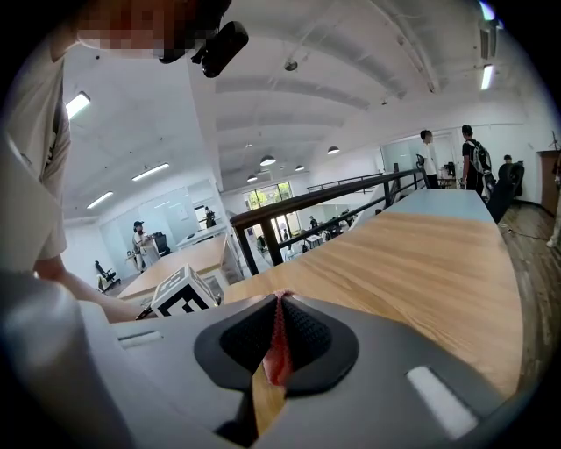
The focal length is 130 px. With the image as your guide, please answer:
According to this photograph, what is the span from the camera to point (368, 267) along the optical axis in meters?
0.413

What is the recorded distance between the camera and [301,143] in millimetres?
6453

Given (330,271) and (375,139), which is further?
(375,139)

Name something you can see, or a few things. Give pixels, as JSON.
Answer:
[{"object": "thin pink strip", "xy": [279, 355]}, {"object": "table", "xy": [421, 264]}]

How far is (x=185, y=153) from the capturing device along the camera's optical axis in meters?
3.855

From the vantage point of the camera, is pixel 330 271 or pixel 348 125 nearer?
pixel 330 271

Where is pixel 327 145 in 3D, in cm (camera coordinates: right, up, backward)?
(257.3, 449.9, -632.5)

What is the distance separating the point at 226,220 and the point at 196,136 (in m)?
3.298

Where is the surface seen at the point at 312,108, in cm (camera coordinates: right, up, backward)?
(113.2, 418.5, -365.1)

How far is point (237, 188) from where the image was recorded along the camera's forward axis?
694.7 cm

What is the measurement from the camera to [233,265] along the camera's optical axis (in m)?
1.878

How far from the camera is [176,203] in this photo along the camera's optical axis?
4165 mm

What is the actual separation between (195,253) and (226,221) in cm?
428.4

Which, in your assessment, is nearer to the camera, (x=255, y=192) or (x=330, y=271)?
(x=330, y=271)

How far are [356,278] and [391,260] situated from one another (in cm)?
16.9

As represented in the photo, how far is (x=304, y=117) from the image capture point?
418.9 centimetres

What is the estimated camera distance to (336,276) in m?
0.425

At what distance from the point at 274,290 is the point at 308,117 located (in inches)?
234.80
